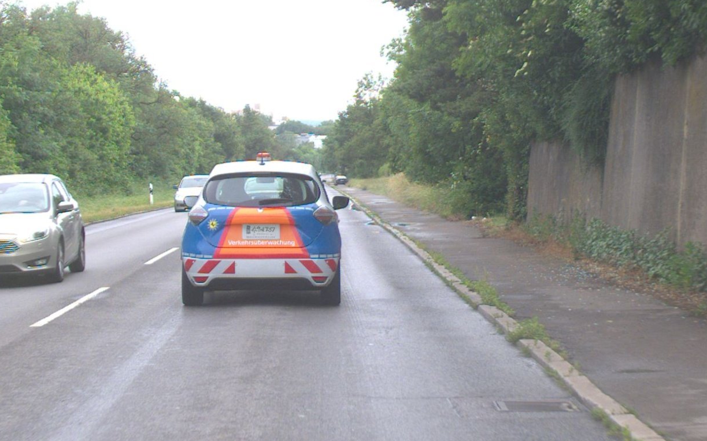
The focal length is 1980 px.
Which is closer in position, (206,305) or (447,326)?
(447,326)

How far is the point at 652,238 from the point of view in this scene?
2387 centimetres

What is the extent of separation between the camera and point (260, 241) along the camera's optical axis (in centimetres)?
2002

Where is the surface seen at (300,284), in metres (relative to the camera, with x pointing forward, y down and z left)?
(20.00, 0.64, 0.53)

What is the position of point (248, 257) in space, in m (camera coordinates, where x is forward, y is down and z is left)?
(20.05, 0.37, 1.06)

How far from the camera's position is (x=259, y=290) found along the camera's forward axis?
20.1 metres

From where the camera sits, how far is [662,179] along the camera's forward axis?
2410 centimetres

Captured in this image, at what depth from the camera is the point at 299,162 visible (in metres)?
20.9

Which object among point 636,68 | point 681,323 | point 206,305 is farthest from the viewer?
point 636,68

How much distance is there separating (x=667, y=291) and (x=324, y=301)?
12.2 ft

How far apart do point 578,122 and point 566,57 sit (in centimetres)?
226

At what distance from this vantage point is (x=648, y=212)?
25.0m

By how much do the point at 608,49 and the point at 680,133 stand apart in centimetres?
268

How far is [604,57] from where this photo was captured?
91.9 feet

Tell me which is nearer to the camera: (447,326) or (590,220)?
(447,326)

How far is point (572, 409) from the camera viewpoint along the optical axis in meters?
12.5

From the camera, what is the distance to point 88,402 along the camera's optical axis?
41.1ft

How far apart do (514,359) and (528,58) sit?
619 inches

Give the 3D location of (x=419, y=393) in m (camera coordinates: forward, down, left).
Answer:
(13.12, 1.14, -0.44)

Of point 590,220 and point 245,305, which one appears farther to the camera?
point 590,220

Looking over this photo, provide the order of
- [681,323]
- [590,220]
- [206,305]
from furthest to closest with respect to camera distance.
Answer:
[590,220]
[206,305]
[681,323]

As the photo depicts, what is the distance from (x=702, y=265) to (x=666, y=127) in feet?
12.7

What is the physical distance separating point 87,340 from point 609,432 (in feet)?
21.6
